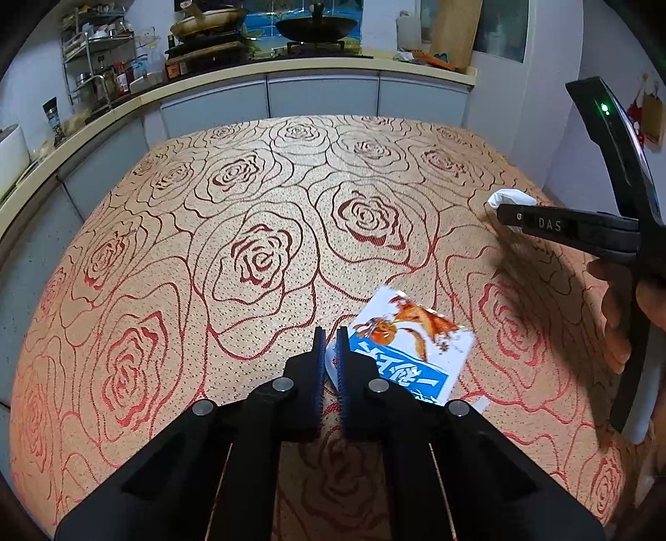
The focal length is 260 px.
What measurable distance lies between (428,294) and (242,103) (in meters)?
0.798

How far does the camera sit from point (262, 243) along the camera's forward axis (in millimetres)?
187

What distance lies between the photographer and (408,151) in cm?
30.0

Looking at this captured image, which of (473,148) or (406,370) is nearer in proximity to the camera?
(406,370)

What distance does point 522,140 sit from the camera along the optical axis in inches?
23.19

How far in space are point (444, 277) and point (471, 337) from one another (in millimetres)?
47

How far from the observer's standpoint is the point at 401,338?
0.136 metres

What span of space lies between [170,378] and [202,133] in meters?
0.426

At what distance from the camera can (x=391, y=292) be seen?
0.159 meters

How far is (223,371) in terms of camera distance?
124 mm

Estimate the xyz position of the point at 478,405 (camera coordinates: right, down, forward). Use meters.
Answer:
(0.081, 0.072, 0.109)

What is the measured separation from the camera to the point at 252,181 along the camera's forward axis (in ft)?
0.812

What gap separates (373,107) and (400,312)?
822 millimetres

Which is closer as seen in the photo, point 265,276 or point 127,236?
point 265,276

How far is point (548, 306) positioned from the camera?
14.8 cm

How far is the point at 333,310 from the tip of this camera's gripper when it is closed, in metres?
0.024

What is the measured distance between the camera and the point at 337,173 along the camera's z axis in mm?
254

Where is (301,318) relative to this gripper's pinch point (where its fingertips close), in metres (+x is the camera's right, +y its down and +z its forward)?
(-0.017, -0.008, 0.017)

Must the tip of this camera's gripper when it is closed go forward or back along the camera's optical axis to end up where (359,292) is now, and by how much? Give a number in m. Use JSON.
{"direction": "forward", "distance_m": 0.029}

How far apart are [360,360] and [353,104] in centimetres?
85.0

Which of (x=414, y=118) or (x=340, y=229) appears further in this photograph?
(x=414, y=118)

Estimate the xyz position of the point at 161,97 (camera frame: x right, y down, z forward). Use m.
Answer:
(-0.532, -0.552, 0.524)

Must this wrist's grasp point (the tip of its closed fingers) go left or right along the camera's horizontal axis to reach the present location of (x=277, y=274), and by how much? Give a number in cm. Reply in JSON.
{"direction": "left", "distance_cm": 3.6}

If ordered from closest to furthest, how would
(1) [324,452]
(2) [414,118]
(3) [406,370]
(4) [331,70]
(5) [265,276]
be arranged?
(1) [324,452] < (3) [406,370] < (5) [265,276] < (4) [331,70] < (2) [414,118]

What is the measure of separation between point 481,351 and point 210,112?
882 mm

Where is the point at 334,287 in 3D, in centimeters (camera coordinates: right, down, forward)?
(0.2, 0.9, 16.1)

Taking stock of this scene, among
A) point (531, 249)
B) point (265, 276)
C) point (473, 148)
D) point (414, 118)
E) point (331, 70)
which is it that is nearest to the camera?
point (265, 276)
